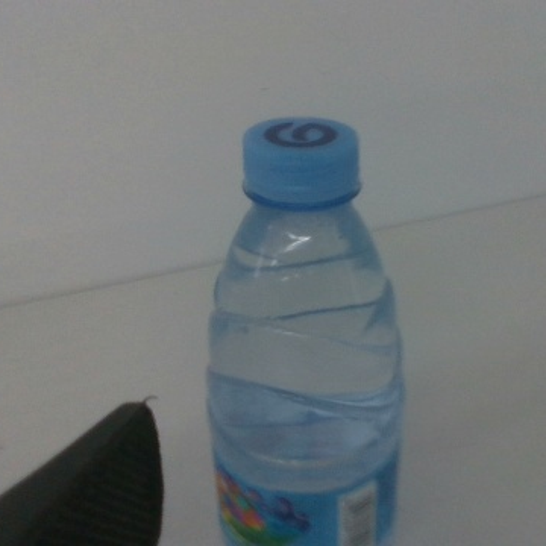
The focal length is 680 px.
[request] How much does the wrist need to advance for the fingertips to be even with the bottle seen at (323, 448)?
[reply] Along the tool axis, the bottle seen at (323, 448) sits beyond the tool tip by 69 millimeters.
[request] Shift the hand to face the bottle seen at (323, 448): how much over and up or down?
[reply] The end effector points straight at the bottle seen at (323, 448) after shifting 11 millimeters left and 52 millimeters down.
